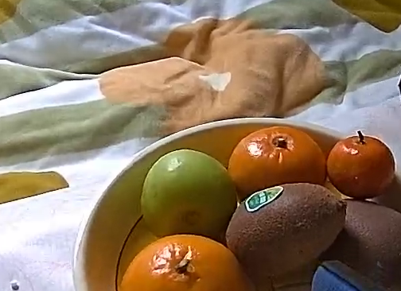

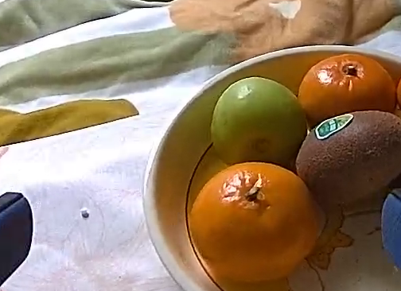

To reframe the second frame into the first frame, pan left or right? Right.
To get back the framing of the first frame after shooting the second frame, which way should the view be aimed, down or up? Up.
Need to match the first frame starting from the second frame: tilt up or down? Up.
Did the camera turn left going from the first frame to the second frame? Yes.
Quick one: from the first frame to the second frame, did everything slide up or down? Up.
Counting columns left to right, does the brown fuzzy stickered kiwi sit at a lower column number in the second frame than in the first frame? No.
